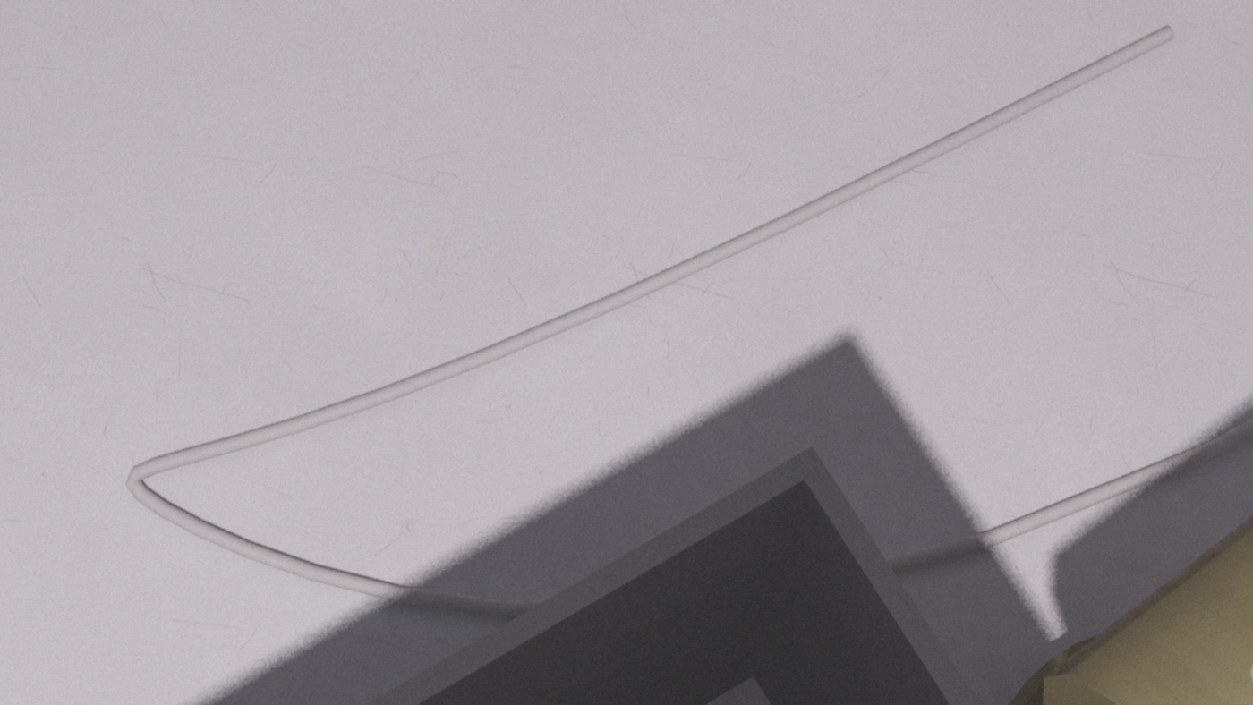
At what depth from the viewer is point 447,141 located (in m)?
0.857

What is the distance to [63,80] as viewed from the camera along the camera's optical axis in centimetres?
86.3

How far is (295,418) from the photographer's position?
0.819m

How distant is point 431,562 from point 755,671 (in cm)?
11.0

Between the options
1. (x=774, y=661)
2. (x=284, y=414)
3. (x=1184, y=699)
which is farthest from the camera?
(x=284, y=414)

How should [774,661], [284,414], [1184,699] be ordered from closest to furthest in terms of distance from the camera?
[1184,699] → [774,661] → [284,414]

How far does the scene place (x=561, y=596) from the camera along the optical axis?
579 mm

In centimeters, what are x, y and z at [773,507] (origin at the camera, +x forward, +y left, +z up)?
(59.6, -3.5, -3.7)

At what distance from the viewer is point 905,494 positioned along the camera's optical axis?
0.816 metres

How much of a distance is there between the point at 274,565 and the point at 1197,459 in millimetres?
299

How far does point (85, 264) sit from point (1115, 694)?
0.410 meters

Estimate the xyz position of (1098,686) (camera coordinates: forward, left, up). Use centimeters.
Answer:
(57.9, -10.8, -7.7)

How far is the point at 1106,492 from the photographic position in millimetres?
812

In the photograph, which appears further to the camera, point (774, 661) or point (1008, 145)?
point (1008, 145)

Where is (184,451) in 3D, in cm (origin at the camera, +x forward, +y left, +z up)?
(81.4, 14.3, -3.2)

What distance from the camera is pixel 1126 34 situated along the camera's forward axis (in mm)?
872

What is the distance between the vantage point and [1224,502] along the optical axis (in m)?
0.816

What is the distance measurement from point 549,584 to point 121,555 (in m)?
0.137

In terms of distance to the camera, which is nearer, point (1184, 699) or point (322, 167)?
point (1184, 699)

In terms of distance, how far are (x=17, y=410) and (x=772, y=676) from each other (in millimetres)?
263

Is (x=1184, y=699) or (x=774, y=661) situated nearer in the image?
(x=1184, y=699)

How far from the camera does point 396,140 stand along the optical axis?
0.857 m

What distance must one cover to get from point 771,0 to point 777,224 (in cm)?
8.6
